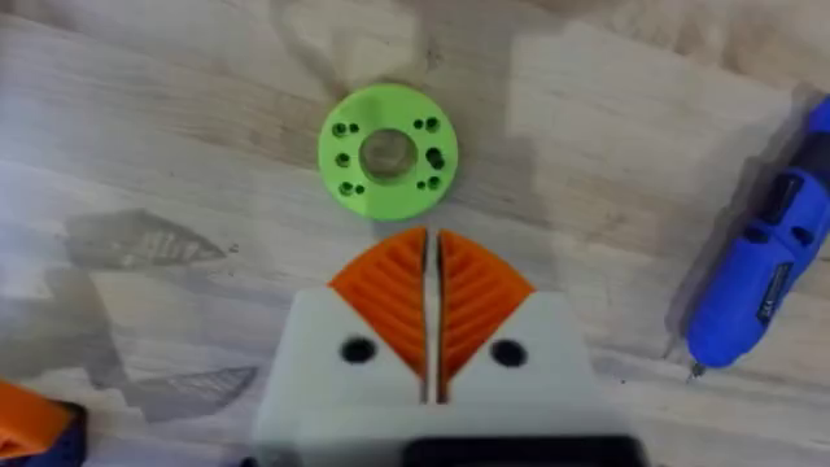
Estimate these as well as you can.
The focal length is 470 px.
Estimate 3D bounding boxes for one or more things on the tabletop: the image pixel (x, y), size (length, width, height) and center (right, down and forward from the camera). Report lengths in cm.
green plastic ring: [363, 112]; [8.6, 8.4, 2.1]; [-1.7, -5.3, 30.7] cm

